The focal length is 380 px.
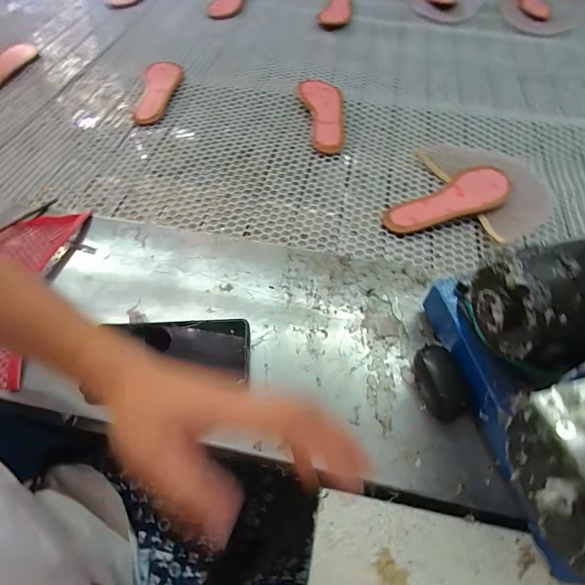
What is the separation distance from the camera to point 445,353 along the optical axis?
38.2cm

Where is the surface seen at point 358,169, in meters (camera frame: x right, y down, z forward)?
(0.108, -0.200, 0.611)

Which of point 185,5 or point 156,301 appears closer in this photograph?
point 156,301

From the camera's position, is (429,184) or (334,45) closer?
(429,184)

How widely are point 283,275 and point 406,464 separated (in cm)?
24.1

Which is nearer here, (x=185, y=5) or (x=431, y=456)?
(x=431, y=456)

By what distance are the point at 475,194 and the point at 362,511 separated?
17.74 inches

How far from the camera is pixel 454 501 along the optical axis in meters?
0.32

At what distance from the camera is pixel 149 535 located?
0.39 metres

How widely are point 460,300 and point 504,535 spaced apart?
8.05 inches

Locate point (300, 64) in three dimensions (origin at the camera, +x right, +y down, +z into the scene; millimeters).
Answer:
(17, -477, 784)

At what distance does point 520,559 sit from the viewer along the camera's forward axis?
0.30 m

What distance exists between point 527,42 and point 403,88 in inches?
14.05

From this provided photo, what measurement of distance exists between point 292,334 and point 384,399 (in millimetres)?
116

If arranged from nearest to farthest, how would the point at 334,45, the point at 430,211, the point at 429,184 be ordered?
1. the point at 430,211
2. the point at 429,184
3. the point at 334,45

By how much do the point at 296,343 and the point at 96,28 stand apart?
1.01m

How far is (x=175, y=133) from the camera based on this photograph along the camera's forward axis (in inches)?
25.77

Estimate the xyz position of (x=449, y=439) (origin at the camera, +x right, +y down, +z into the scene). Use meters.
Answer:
(0.147, 0.138, 0.351)

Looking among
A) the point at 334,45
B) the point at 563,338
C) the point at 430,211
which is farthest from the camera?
the point at 334,45

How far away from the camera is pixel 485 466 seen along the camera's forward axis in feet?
1.11

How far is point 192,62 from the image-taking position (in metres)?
0.84

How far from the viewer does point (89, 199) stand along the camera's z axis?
21.79 inches

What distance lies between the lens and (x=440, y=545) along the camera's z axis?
311 mm
